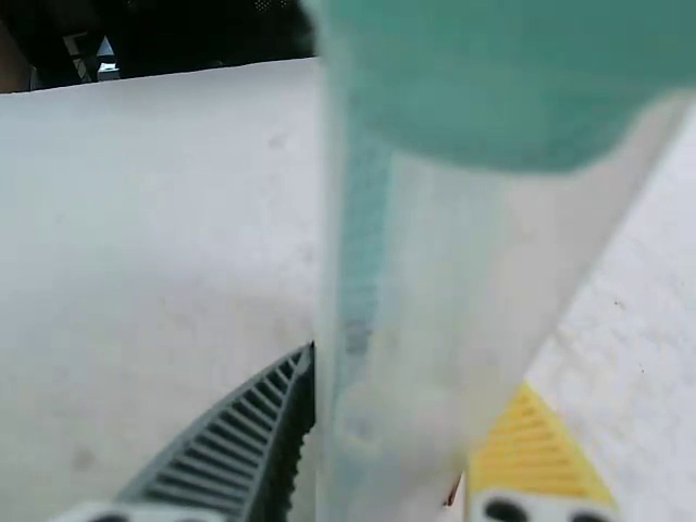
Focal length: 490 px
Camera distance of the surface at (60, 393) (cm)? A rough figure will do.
~24 cm
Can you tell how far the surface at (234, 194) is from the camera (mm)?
~331 mm
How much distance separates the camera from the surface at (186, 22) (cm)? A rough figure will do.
~53 cm
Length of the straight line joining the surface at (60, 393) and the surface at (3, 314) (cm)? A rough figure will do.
~6 cm
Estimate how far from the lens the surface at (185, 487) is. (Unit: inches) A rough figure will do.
~3 in
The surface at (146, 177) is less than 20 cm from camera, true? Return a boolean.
false
